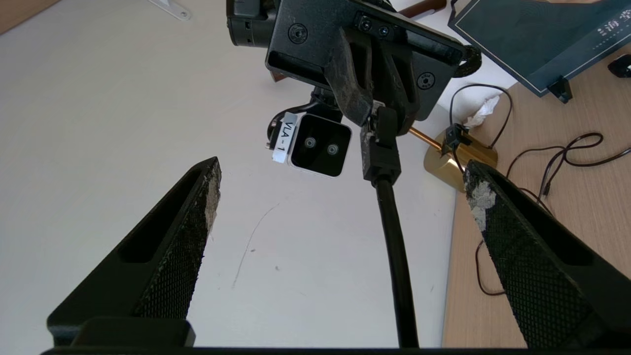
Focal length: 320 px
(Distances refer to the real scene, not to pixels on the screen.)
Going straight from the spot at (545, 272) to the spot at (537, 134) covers 68.8 cm.
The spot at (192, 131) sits 55.3 cm from the camera.
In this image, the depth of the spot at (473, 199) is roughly 10.7 cm.
